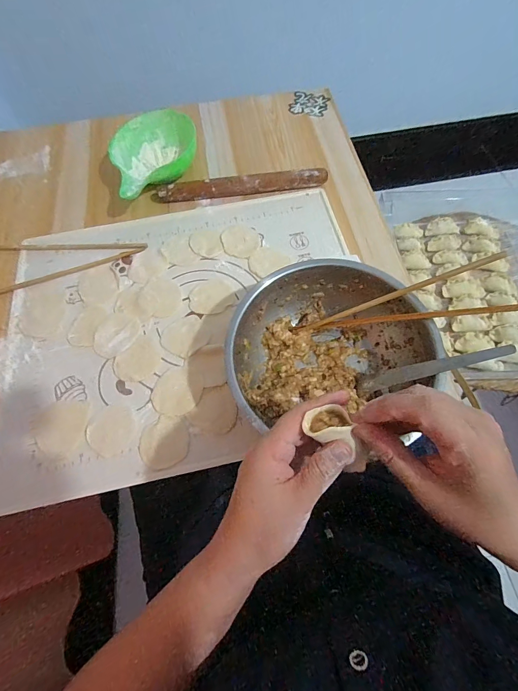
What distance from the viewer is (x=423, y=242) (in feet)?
1.944

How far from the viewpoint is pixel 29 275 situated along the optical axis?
512 millimetres

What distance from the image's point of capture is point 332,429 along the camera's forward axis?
0.769ft

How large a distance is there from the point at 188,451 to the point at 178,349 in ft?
0.428

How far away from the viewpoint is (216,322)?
1.494 feet

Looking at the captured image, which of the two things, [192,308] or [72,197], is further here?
[72,197]

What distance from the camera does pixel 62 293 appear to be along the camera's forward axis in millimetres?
492

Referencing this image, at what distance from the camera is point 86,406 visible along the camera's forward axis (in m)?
0.428

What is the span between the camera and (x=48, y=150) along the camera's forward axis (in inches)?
24.70

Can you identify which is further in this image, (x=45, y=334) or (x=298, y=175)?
(x=298, y=175)

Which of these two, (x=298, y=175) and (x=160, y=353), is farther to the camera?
(x=298, y=175)

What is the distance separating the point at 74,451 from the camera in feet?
1.331

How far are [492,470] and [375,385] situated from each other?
0.200 metres

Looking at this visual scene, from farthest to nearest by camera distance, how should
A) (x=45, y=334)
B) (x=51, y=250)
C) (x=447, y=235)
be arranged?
1. (x=447, y=235)
2. (x=51, y=250)
3. (x=45, y=334)

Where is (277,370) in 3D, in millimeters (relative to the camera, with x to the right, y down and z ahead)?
(24, 31, 429)

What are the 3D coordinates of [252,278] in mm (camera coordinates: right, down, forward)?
(-9, -99, 483)

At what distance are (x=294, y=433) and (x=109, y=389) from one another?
28.8cm

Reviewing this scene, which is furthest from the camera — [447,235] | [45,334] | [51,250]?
[447,235]

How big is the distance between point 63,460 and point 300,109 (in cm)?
72.7

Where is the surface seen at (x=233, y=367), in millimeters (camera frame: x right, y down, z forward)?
(-26, 22, 352)

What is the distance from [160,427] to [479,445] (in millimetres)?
333

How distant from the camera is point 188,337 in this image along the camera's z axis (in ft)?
1.486

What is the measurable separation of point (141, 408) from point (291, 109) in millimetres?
639
